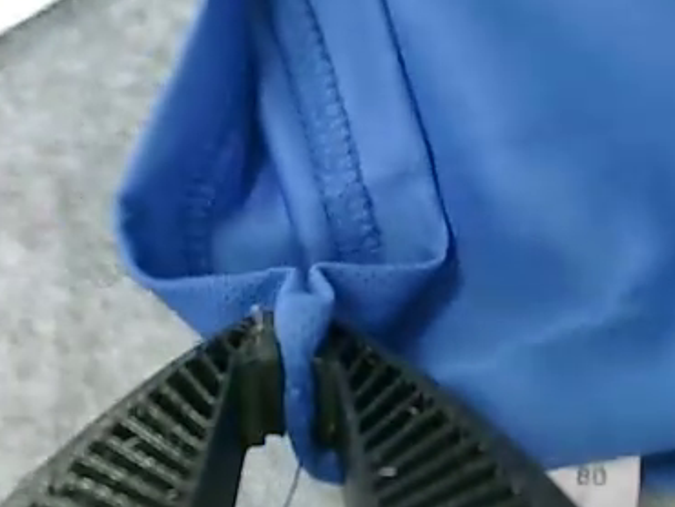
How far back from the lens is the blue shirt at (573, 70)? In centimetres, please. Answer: 13.0 cm
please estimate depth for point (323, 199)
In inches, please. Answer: 5.2 in
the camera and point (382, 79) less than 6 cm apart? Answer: no
